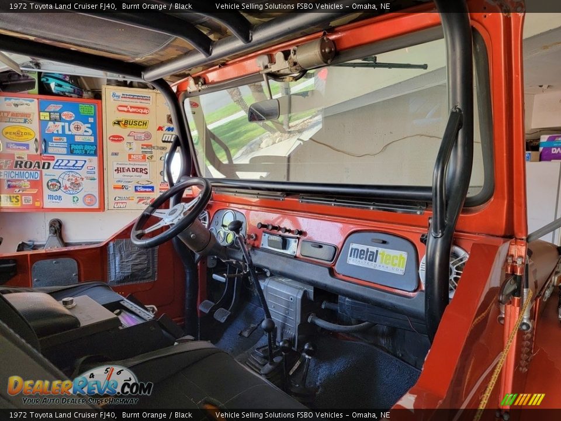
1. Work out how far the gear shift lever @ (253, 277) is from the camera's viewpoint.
approx. 2.03 meters
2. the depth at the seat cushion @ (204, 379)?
approx. 1.39 meters
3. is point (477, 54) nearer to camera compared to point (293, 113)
yep
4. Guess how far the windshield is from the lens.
approx. 2.00 meters
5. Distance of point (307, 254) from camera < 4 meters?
yep
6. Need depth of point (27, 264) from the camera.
approx. 2.14 meters
